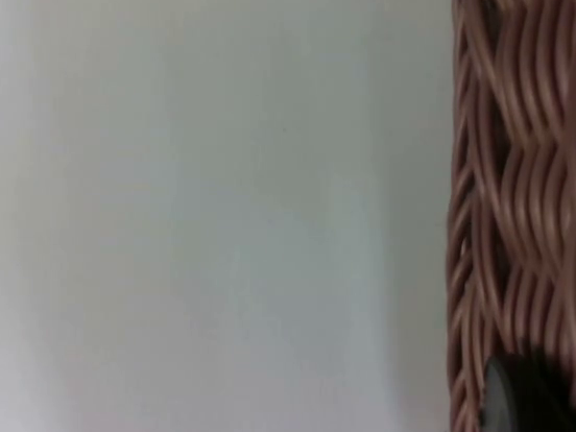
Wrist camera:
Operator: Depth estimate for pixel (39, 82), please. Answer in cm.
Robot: 22.2
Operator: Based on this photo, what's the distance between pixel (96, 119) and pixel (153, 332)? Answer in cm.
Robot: 7.9
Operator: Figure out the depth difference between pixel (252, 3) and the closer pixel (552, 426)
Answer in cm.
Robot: 13.5
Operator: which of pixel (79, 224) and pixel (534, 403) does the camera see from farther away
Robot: pixel (79, 224)
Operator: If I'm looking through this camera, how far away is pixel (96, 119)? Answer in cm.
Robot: 22.8
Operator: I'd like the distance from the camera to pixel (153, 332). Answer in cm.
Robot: 23.5
